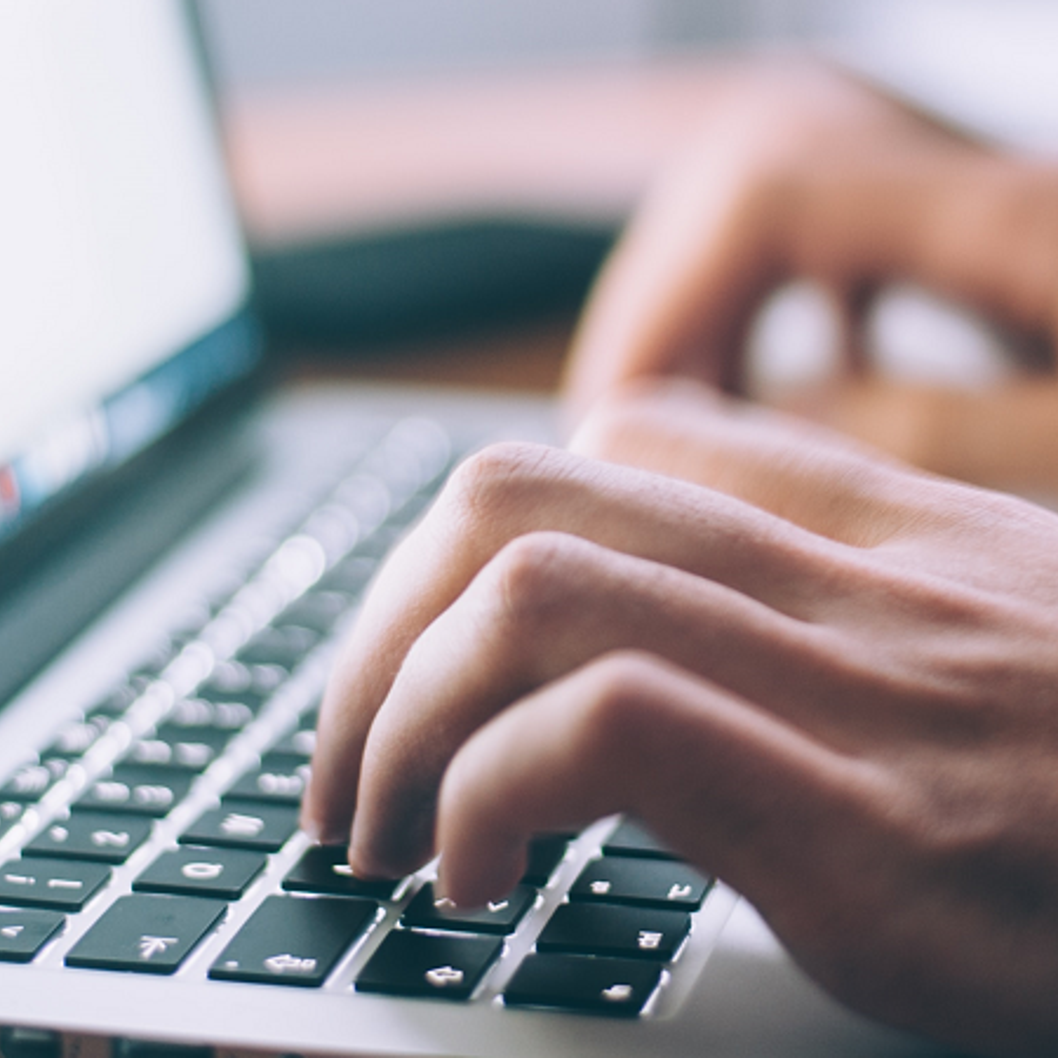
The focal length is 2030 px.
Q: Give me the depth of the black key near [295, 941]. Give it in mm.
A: Somewhere near 255 mm.
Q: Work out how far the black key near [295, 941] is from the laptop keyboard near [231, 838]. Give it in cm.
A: Close to 3 cm.
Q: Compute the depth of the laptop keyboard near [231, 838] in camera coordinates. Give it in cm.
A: Roughly 28 cm from the viewpoint.
